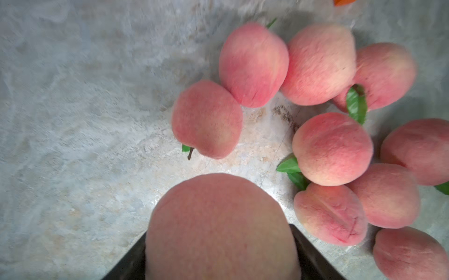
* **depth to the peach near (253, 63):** 0.14 meters.
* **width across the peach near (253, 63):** 0.07 meters.
